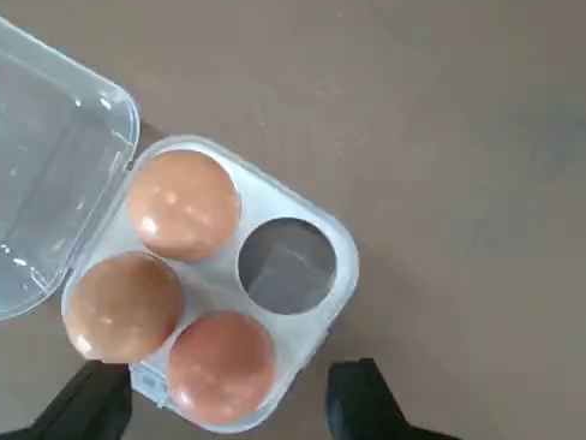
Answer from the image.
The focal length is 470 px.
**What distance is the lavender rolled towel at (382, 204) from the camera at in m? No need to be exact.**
Not in frame

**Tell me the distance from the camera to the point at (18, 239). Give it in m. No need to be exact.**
0.18 meters

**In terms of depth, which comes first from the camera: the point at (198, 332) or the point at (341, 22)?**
The point at (198, 332)

